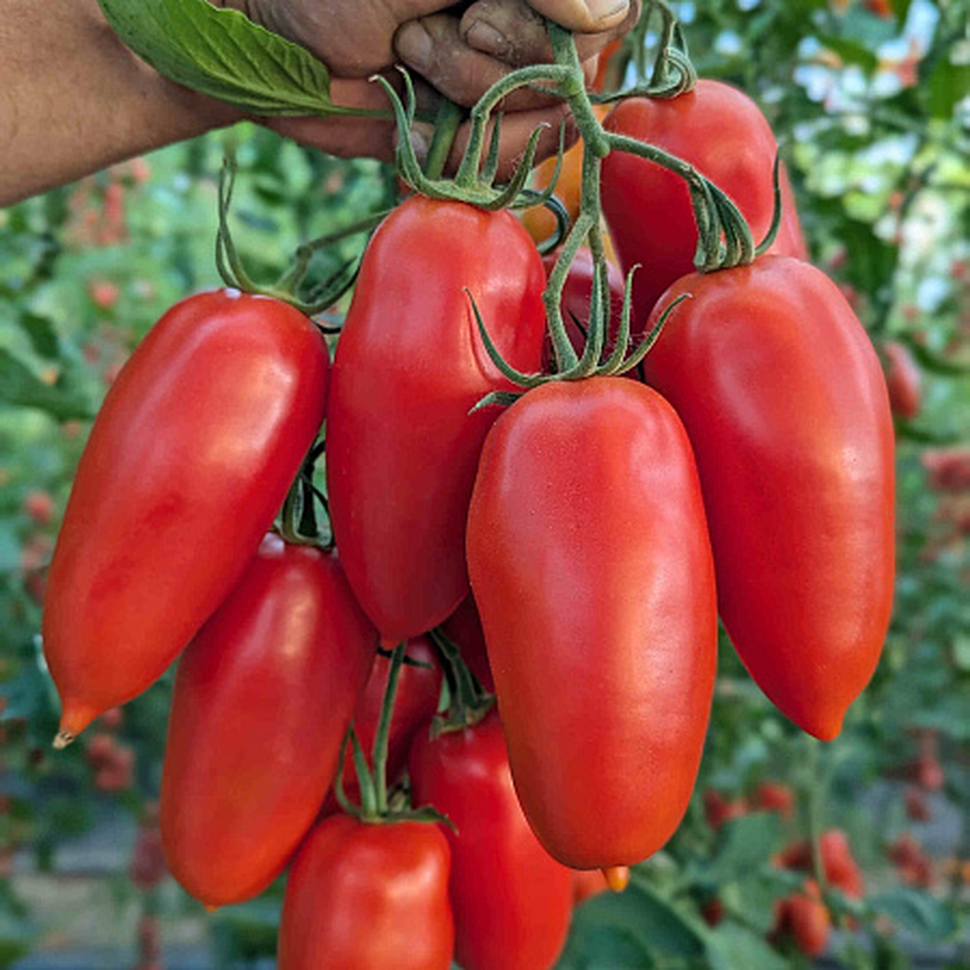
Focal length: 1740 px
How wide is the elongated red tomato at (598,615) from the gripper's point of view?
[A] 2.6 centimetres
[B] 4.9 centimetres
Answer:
B
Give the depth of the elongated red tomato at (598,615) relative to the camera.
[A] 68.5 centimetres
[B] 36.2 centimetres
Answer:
B
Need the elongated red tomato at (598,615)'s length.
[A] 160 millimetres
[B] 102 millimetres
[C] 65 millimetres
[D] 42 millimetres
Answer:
B
